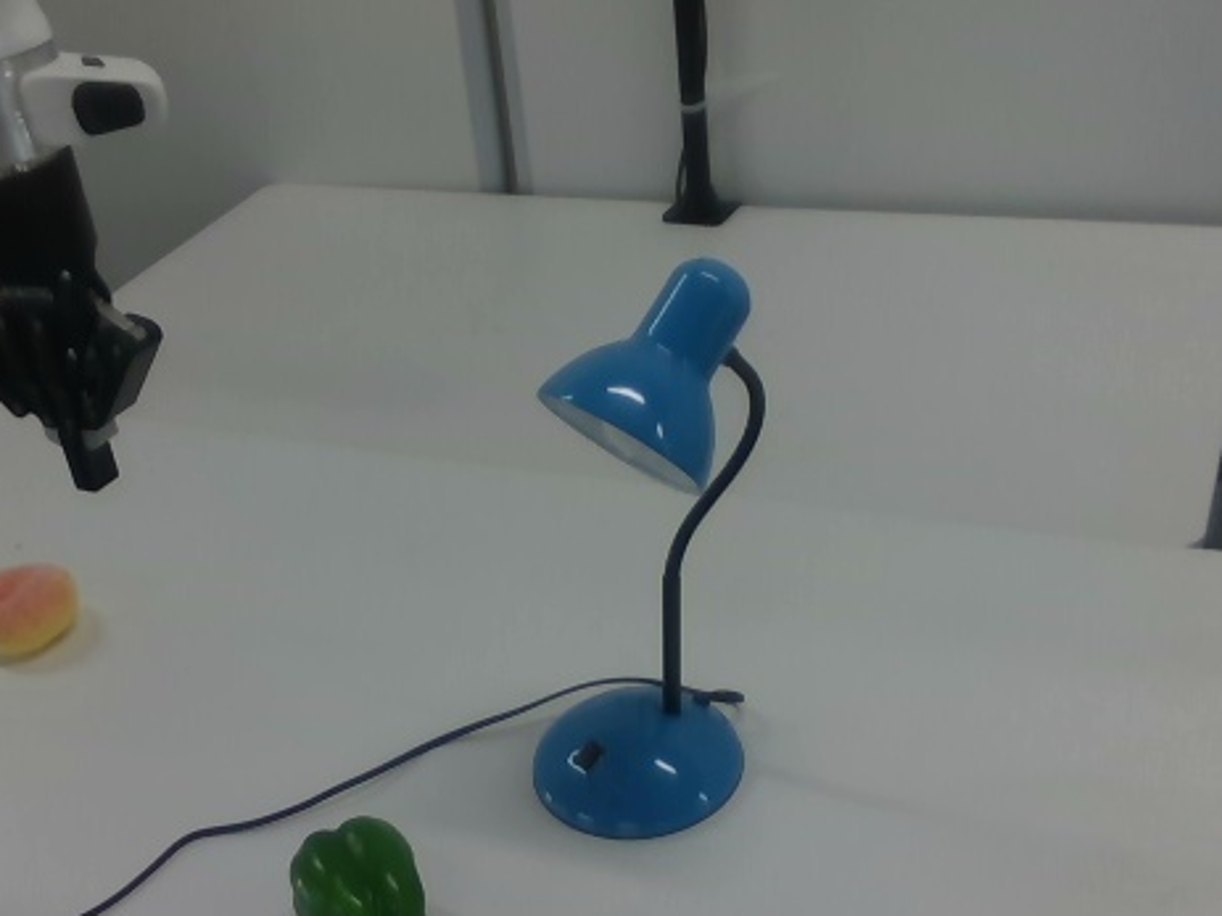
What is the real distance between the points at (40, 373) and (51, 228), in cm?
8.9
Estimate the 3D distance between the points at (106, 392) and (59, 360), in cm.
2.8
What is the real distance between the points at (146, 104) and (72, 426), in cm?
17.4
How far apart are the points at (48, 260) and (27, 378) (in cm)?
7.7
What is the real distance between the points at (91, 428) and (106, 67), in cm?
18.6
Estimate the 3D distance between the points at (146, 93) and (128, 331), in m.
0.12
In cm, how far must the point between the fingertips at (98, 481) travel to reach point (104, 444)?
2.9
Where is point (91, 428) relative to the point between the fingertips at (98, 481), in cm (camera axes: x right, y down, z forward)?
0.3, -2.7, -2.9
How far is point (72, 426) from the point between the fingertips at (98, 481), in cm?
4.3
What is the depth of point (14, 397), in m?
0.85
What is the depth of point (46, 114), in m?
0.75
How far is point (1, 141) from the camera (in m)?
0.74
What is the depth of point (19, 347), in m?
0.82
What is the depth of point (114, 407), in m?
0.82
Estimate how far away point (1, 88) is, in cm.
73.3
